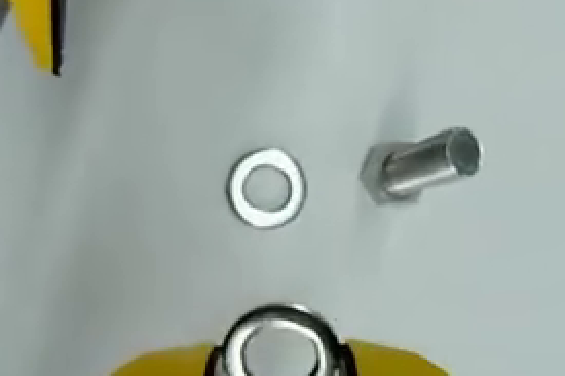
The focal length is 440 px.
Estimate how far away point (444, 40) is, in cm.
22.5
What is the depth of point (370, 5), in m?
0.222
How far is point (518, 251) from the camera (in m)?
0.210
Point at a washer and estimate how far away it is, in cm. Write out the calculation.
Location: (272, 157)
Edge pixels: (254, 152), (279, 226)
Apparent span = √((279 - 254)² + (226 - 152)²) = 78 px
Real span ≈ 3.5 cm
Depth = focal length · real span / apparent span = 440 · 3.5 / 78 = 19.7 cm
